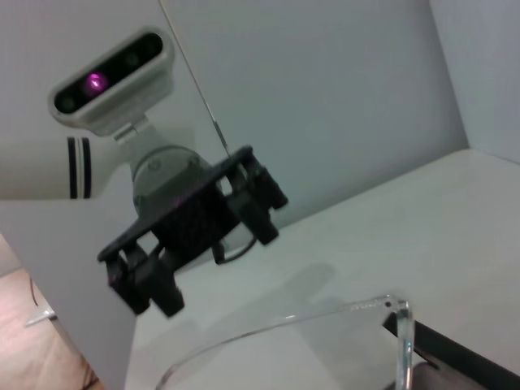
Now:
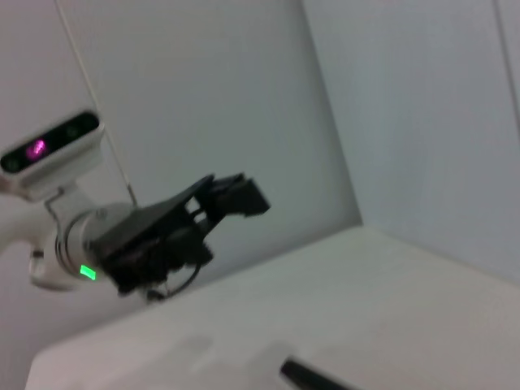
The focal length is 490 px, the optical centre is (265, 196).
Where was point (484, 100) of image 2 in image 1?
out of view
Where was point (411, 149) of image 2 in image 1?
out of view
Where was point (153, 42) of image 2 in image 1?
out of view
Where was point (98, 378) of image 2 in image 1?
[204, 309]
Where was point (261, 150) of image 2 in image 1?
[355, 70]
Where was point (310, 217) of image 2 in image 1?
[412, 140]
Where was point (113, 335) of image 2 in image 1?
[215, 267]
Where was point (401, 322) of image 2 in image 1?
out of view
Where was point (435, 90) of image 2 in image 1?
out of view
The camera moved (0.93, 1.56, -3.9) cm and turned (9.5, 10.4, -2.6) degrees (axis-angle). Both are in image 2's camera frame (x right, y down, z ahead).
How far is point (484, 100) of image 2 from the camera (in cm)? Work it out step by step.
In image 1: out of view, so can't triangulate
Depth by eye ≈ 50.7 cm
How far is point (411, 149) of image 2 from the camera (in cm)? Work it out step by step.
In image 1: out of view, so can't triangulate
Depth by eye ≈ 65.4 cm
